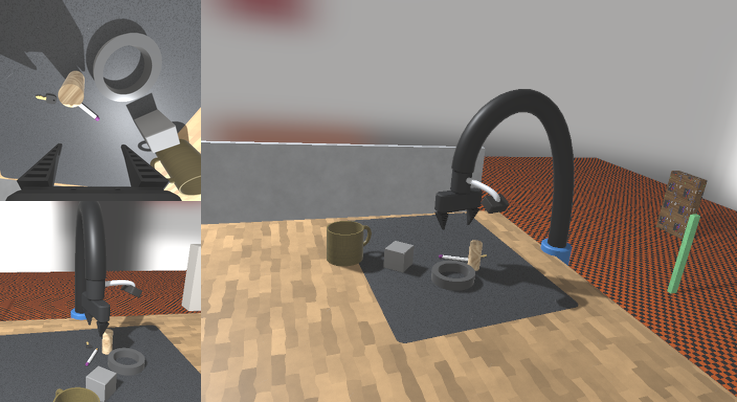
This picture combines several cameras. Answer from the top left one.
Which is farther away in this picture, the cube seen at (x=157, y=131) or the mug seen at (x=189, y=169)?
mug
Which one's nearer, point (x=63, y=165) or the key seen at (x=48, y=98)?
key seen at (x=48, y=98)
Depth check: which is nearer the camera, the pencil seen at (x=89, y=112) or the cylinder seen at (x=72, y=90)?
cylinder
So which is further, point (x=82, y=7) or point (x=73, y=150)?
point (x=73, y=150)
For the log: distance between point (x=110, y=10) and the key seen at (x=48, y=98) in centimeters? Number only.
17.5
